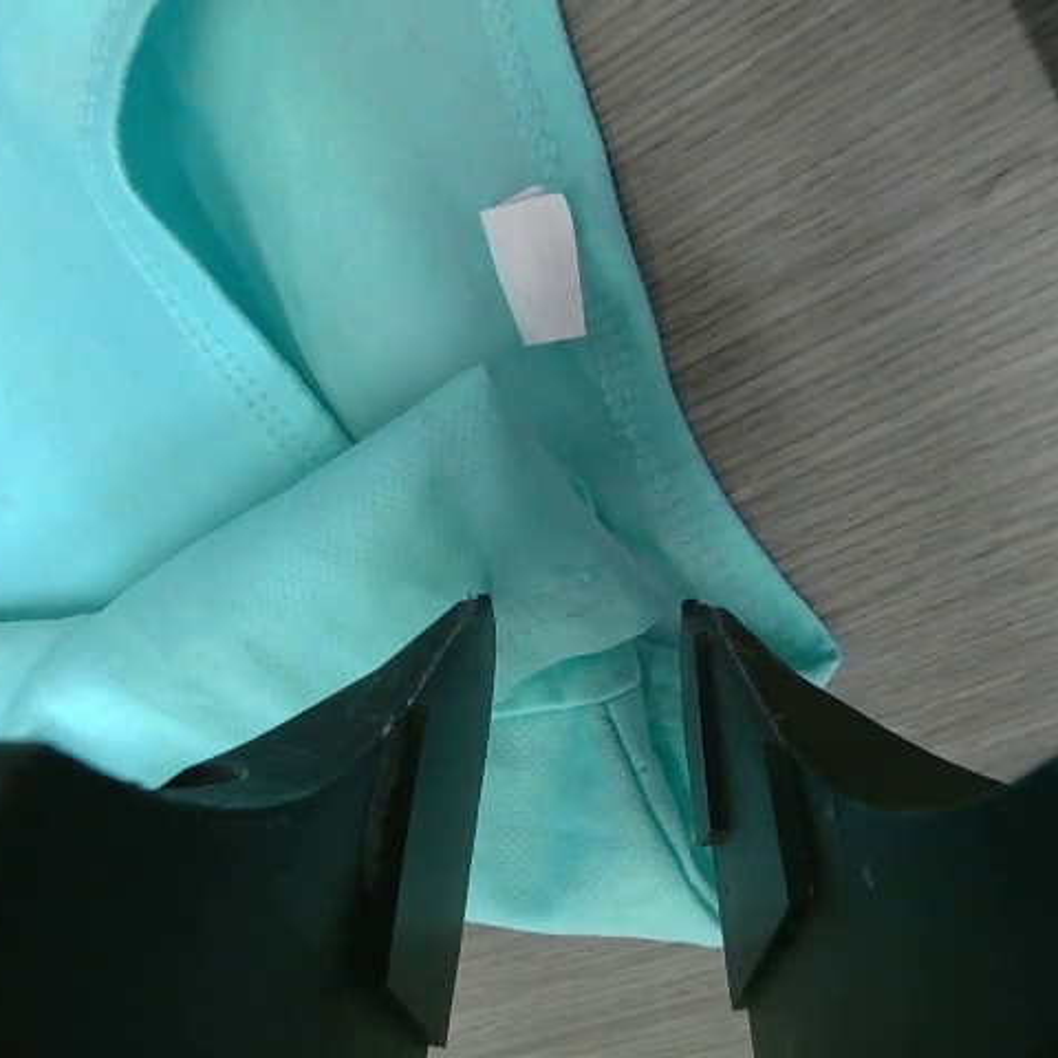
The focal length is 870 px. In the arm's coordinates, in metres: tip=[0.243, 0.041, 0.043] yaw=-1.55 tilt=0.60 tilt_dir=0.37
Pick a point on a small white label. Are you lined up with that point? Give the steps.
Small white label: at (530, 232)
Going straight down, the gripper lands at: (599, 614)
Error right in the image: about -0.017 m
Error up in the image: about 0.066 m
Image right, in the arm's axes = (cos(yaw), sin(yaw)) = (cos(-1.55), sin(-1.55)) = (0.021, -1.000)
Image up, in the arm's axes = (-sin(yaw), cos(yaw)) = (1.000, 0.021)
Move = error right * image right + error up * image up = -0.017 * (0.021, -1.000) + 0.066 * (1.000, 0.021) = (0.066, 0.018) m
New position = tip + move = (0.243, 0.041) + (0.066, 0.018) = (0.309, 0.059) m
Distance to move = sqrt(0.066^2 + 0.018^2) = 0.068 m
Lined up (within 0.02 m)? 0.068 >= 0.02, so no
